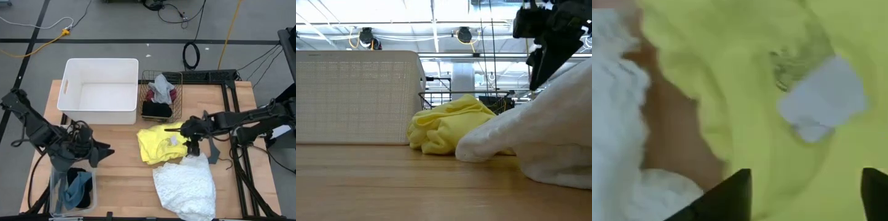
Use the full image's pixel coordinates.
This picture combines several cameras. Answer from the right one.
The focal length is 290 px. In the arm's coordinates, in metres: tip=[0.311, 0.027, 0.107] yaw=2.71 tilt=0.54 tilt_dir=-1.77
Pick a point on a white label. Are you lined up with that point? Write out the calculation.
White label: pixel (820, 101)
Going straight down, the gripper lands at: (810, 179)
Offset right in the image ≈ 0.006 m
Offset up in the image ≈ 0.044 m
Image right, in the arm's axes = (cos(yaw), sin(yaw)) = (cos(2.71), sin(2.71)) = (-0.908, 0.418)
Image up, in the arm's axes = (-sin(yaw), cos(yaw)) = (-0.418, -0.908)
Move = offset right * image right + offset up * image up = 0.006 * (-0.908, 0.418) + 0.044 * (-0.418, -0.908) = (-0.024, -0.037) m
New position = tip + move = (0.311, 0.027) + (-0.024, -0.037) = (0.287, -0.010) m
Length of the move = sqrt((-0.024)^2 + (-0.037)^2) = 0.044 m
Lined up (within 0.02 m)? 0.044 >= 0.02, so no
